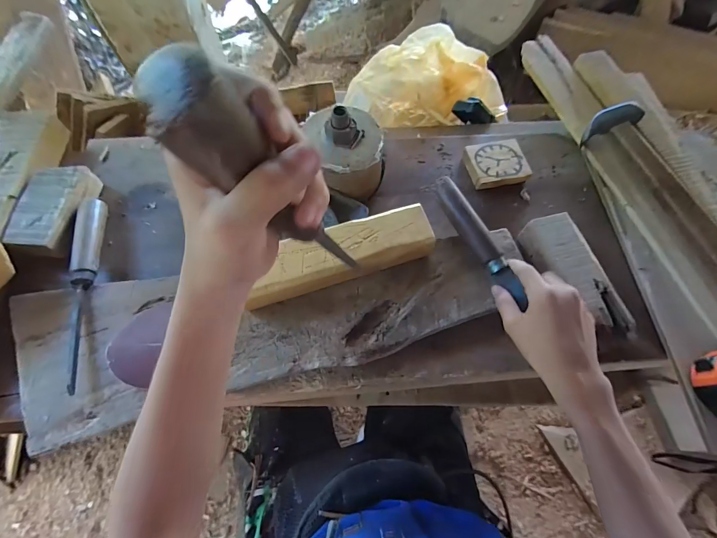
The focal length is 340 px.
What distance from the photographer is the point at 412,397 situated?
0.450m

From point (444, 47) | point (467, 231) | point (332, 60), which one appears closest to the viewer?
point (467, 231)

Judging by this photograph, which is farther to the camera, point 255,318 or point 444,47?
point 444,47

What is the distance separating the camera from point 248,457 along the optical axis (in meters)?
0.474

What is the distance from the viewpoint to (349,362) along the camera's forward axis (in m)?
0.345

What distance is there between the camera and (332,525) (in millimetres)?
341

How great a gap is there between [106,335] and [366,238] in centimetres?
28.8

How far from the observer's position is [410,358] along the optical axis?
0.371m

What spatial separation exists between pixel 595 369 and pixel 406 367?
0.170 m

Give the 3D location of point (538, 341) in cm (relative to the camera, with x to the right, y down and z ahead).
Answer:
(16.1, 6.5, 30.2)

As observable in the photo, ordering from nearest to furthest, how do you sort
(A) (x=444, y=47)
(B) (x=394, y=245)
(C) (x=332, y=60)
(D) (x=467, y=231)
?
(B) (x=394, y=245), (D) (x=467, y=231), (A) (x=444, y=47), (C) (x=332, y=60)

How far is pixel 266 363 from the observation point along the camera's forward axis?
13.44 inches

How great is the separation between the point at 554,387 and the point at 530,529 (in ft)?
3.037

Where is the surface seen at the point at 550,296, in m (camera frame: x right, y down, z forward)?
(0.169, 0.025, 0.299)

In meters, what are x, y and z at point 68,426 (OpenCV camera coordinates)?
(-0.271, 0.147, 0.316)

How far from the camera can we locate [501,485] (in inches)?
37.97

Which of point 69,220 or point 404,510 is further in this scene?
point 69,220

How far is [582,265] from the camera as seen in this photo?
1.214 ft

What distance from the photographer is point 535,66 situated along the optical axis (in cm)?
53.9

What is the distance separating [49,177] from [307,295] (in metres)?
0.362

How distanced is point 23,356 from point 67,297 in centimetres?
6.7

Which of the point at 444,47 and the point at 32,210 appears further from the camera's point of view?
the point at 444,47

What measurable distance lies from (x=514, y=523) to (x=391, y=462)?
837 millimetres
